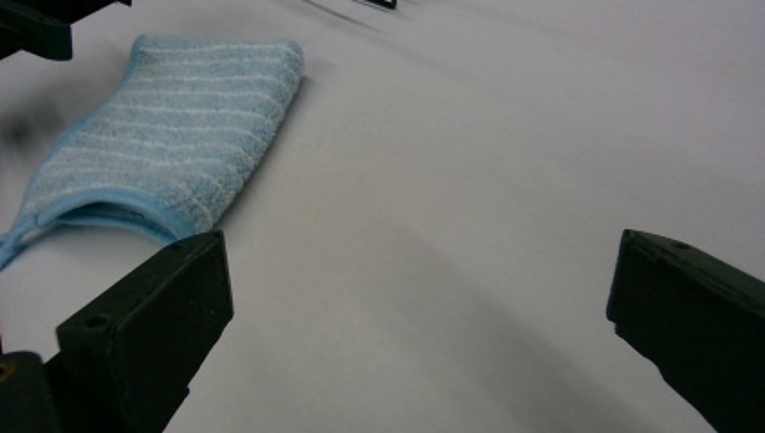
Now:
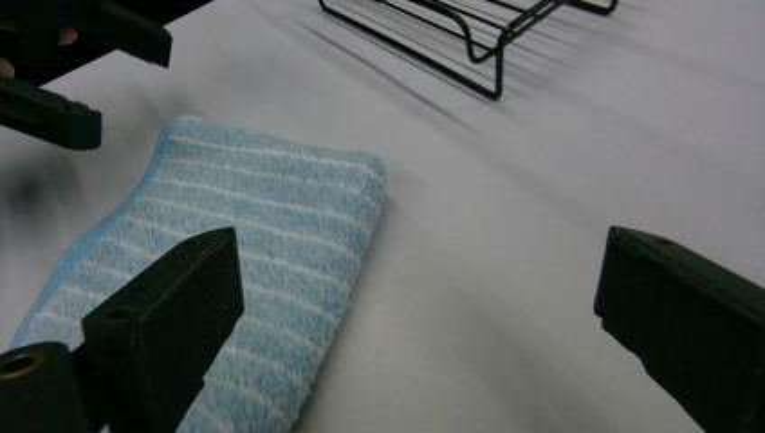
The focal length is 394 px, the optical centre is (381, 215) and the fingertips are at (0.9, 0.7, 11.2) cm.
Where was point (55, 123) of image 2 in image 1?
[32, 33]
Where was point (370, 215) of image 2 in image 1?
[288, 77]
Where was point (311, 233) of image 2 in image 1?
[245, 90]
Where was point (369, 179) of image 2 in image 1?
[287, 54]
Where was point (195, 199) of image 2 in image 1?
[161, 86]
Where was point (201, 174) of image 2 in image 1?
[165, 71]
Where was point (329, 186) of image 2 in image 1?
[258, 61]
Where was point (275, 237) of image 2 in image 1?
[219, 97]
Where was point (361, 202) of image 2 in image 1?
[281, 68]
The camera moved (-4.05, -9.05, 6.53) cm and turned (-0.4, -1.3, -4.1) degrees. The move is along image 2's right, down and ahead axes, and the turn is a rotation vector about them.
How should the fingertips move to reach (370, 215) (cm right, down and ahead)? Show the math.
Same point in image 1: (288, 77)
Lens distortion: small
With the camera's turn undone = (288, 77) rotated by (0.4, 1.3, 4.1) degrees = (307, 69)
Shift in y = 69 − 215 = -146 px
Pixels from centre = 69 − 215 = -146 px
Depth = (focal length × move down − pixels from centre × move ahead) ÷ shift = (394 × (-9.05) − (-146) × 6.53) ÷ (-146) = (-3565.7 − (-953.38)) ÷ (-146) = -2612.32 ÷ (-146) = 17.9 cm
Right of the camera = (x − centre x) × depth ÷ focal length = (370 − 381) × 17.9 ÷ 394 = -0.5 cm
Down from the camera = (y − centre y) × depth ÷ focal length = (215 − 215) × 17.9 ÷ 394 = 0.0 cm
From the fingertips = (right, down, depth) − fingertips = (-0.5, 0.0, 17.9) − (0.9, 0.7, 11.2) = (-1.4, -0.7, 6.7) cm
Is that point where the fingertips would close? no
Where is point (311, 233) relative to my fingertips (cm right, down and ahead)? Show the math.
Same point in image 1: (245, 90)
Lens distortion: small
With the camera's turn undone = (245, 90) rotated by (0.4, 1.3, 4.1) degrees = (264, 79)
Shift in y = 79 − 233 = -154 px
Pixels from centre = 79 − 215 = -136 px
Depth = (focal length × move down − pixels from centre × move ahead) ÷ shift = (394 × (-9.05) − (-136) × 6.53) ÷ (-154) = (-3565.7 − (-888.08)) ÷ (-154) = -2677.62 ÷ (-154) = 17.4 cm
Right of the camera = (x − centre x) × depth ÷ focal length = (311 − 381) × 17.4 ÷ 394 = -3.1 cm
Down from the camera = (y − centre y) × depth ÷ focal length = (233 − 215) × 17.4 ÷ 394 = 0.8 cm
From the fingertips = (right, down, depth) − fingertips = (-3.1, 0.8, 17.4) − (0.9, 0.7, 11.2) = (-4.0, 0.1, 6.2) cm
Is that point where the fingertips would close? no
